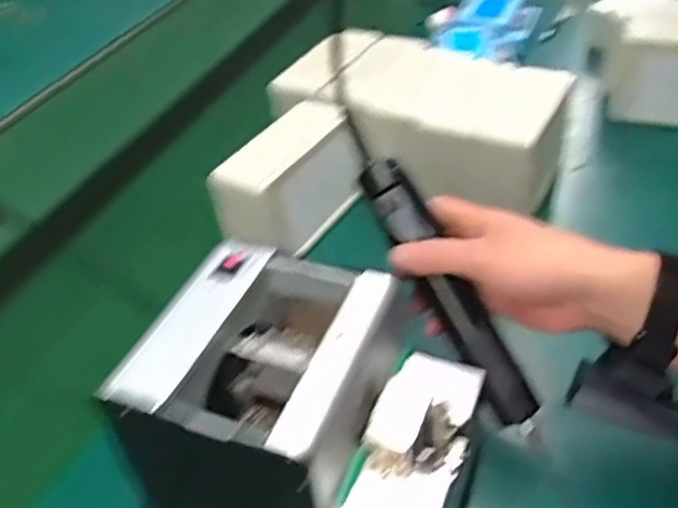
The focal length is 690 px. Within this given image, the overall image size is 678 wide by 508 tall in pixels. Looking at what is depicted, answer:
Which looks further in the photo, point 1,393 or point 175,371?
point 1,393

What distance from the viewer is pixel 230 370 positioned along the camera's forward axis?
42.9 centimetres

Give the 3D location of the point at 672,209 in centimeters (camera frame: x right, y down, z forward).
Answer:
(33.9, -4.5, 67.7)

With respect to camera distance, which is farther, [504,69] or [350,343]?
[504,69]

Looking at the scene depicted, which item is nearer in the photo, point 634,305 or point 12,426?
point 634,305

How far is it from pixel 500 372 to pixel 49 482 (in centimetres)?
46.4

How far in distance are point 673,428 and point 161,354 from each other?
0.292 m

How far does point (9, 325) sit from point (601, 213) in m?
0.598

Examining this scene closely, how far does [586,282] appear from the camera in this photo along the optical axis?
39.9cm

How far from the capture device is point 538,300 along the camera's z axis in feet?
1.366

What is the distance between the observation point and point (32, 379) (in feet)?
2.305

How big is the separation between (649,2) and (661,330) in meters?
0.636

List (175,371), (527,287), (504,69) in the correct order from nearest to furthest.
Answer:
(175,371)
(527,287)
(504,69)

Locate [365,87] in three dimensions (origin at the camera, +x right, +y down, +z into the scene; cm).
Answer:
(2.9, -17.7, 73.0)

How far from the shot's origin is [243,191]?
1.904 ft

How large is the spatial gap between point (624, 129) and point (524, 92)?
147 mm

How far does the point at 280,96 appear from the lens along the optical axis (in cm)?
67.9

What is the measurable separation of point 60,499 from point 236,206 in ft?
1.105

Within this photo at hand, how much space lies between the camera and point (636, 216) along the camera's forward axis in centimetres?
69.2

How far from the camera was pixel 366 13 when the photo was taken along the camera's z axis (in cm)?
126.8

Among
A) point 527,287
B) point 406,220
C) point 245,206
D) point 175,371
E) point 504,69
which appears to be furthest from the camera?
point 504,69

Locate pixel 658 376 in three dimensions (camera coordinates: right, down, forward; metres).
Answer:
(0.186, 0.072, 0.394)

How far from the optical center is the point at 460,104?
70.5 centimetres
